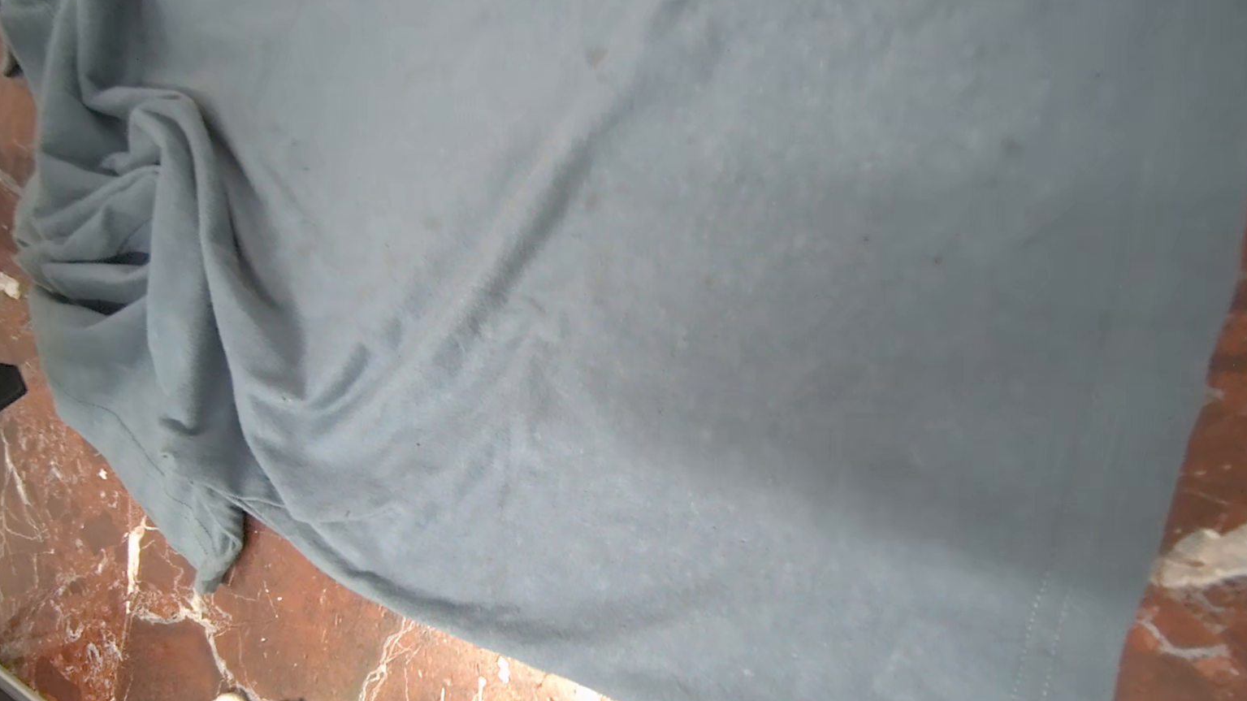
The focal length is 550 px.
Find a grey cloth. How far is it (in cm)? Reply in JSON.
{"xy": [673, 291], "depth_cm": 19.2}
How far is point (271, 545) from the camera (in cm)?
27.0
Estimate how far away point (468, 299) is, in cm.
22.2
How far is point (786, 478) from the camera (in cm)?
17.9
